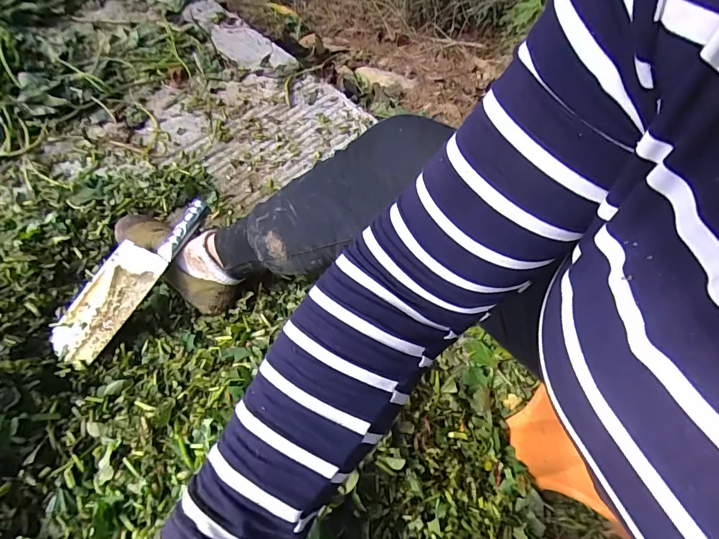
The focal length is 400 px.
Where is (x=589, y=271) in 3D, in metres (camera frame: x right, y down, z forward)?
(0.108, 0.001, 0.189)

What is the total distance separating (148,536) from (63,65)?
3.200 feet

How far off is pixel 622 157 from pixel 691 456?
0.118m

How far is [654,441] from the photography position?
0.530 feet

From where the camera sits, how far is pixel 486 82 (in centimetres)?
137.1

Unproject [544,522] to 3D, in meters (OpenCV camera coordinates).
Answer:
(0.256, 0.349, 0.556)

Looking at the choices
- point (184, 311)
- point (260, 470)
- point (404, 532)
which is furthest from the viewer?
point (184, 311)

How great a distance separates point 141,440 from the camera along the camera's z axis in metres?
0.510

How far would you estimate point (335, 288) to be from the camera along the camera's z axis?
25.4 cm

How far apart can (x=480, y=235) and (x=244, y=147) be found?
770mm

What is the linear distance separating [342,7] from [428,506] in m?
1.567

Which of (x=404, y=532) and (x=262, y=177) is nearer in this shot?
(x=404, y=532)

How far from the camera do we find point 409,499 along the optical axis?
514 millimetres

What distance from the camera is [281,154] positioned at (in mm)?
874

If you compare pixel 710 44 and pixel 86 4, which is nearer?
pixel 710 44

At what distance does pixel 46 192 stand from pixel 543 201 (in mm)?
902

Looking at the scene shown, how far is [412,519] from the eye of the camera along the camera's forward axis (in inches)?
20.23

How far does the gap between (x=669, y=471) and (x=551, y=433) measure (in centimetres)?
41.2

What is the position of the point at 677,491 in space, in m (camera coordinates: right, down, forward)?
(0.123, 0.086, 0.156)

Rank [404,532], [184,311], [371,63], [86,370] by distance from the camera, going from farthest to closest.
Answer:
[371,63]
[184,311]
[86,370]
[404,532]

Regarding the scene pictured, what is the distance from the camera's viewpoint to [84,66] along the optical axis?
2.933ft

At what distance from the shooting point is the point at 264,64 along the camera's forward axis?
3.266ft

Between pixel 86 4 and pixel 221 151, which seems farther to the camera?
pixel 86 4
